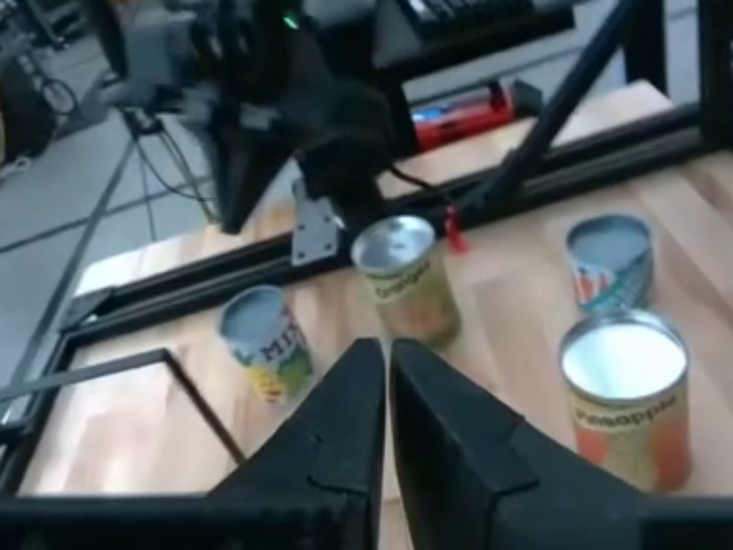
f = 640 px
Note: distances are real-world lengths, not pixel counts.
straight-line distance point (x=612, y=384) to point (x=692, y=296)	20.2 cm
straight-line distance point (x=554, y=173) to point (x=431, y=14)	38.9 cm
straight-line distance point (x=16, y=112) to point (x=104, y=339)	415.5 cm
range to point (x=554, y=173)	66.5 cm
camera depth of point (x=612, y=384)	35.3 cm
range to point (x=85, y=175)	362.4 cm
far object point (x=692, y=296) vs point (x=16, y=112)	point (x=16, y=112)
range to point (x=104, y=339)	70.7 cm
